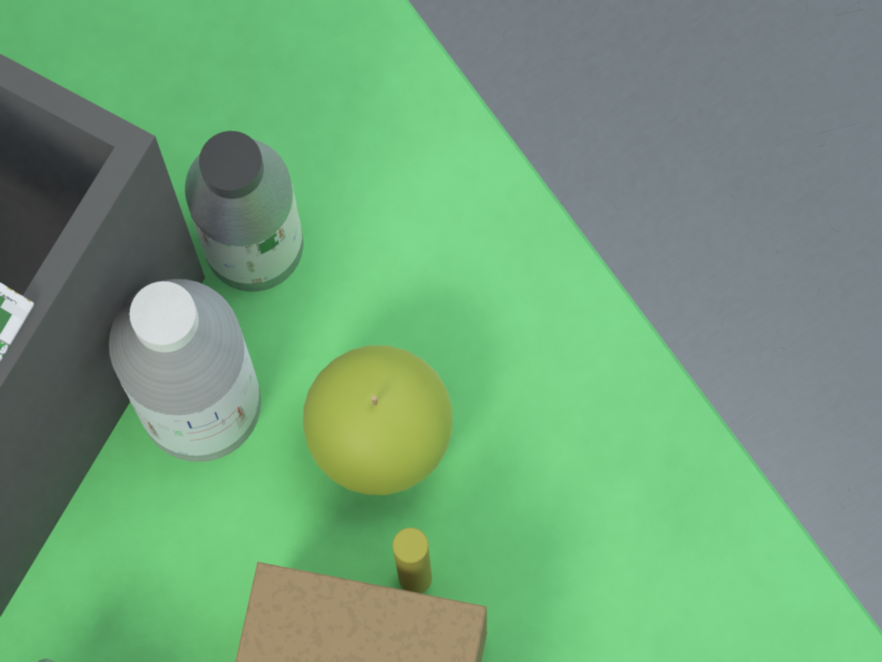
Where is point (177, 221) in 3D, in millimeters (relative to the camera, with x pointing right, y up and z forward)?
(-127, 53, 1325)

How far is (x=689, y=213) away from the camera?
7.473ft

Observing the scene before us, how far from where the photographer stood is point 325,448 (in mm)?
1350

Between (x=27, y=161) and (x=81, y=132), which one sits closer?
(x=81, y=132)

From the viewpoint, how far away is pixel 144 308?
125.3 centimetres

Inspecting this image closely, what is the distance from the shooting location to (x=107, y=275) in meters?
1.259

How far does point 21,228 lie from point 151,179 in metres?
0.209

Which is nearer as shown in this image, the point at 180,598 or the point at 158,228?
the point at 158,228

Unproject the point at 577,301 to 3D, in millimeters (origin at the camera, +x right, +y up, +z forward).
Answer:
(71, 15, 1425)

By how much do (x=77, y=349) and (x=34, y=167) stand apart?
11.5 cm

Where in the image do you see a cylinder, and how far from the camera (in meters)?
(412,560), 1.302 meters

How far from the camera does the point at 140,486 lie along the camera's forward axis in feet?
4.602

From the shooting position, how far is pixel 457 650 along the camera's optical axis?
1.296 metres

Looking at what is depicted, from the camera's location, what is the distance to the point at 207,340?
1278 millimetres

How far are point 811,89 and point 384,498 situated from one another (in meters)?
1.009

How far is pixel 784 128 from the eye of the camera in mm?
2296

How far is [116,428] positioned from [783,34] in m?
1.058

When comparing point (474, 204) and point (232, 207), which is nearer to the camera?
point (232, 207)
